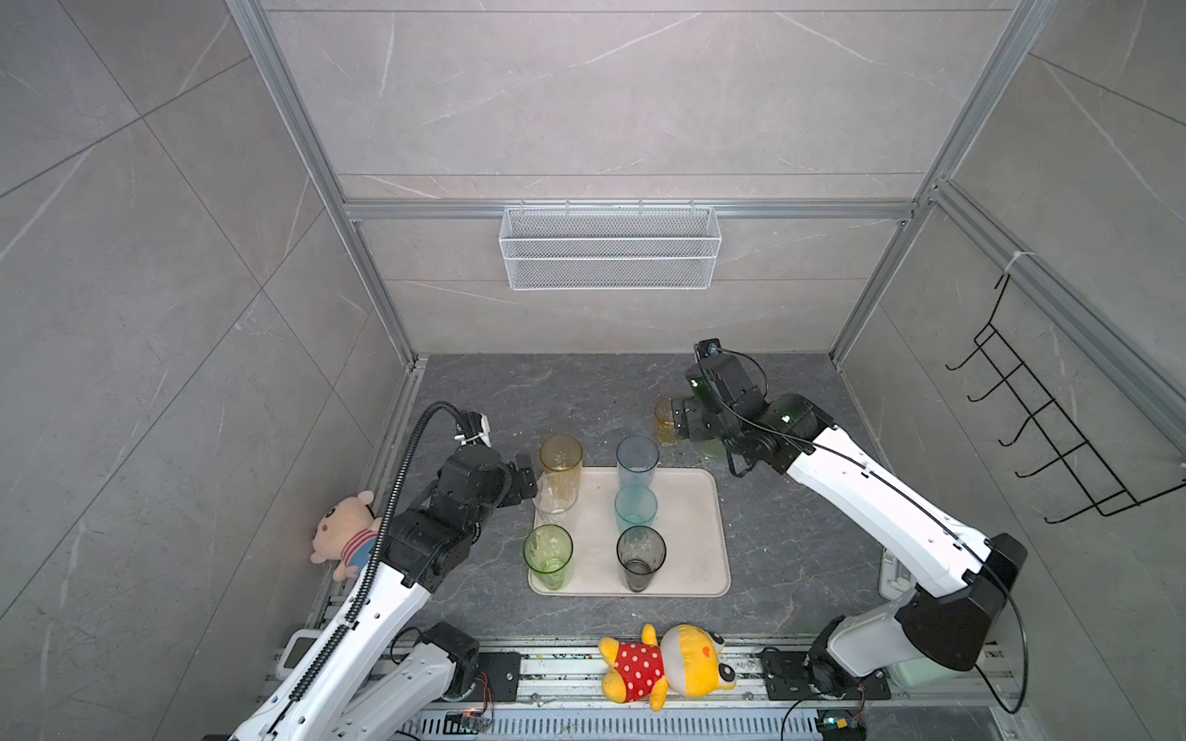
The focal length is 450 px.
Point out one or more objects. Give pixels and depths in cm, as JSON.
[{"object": "dark grey plastic cup", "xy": [642, 550], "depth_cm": 71.6}, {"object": "tall amber plastic cup", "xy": [561, 470], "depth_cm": 85.2}, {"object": "teal plastic cup", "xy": [630, 510], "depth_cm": 91.6}, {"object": "tall green plastic cup", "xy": [548, 557], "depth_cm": 85.2}, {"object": "white wire mesh basket", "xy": [540, 251], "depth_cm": 90.6}, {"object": "yellow bear plush toy", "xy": [689, 661], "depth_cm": 69.1}]
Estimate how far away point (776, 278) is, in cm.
109.8
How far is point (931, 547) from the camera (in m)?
0.42
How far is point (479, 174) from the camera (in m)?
0.90
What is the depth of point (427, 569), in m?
0.48
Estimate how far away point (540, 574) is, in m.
0.73
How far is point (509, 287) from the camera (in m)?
0.96
